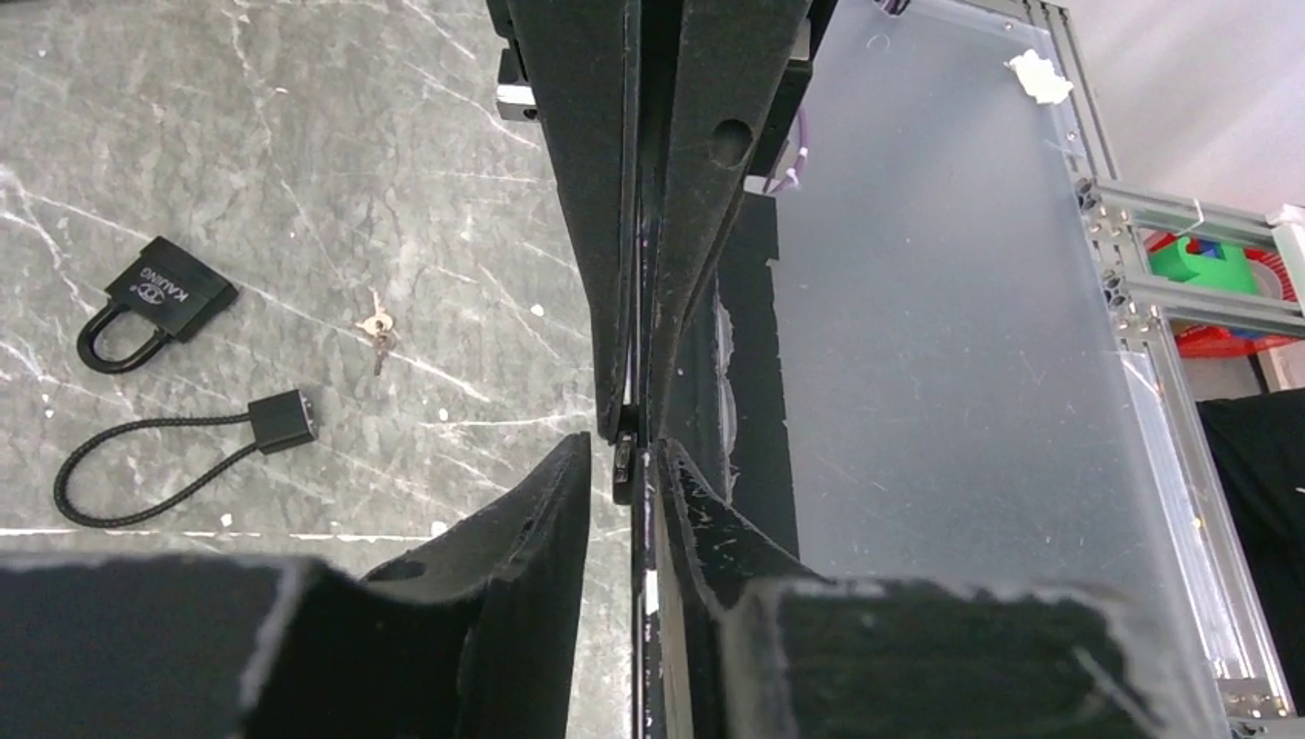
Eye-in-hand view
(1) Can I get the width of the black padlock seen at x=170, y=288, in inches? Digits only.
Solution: 2.1
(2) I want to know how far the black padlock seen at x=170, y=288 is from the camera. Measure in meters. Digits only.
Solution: 0.414
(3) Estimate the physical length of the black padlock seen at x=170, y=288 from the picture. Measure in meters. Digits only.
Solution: 0.088
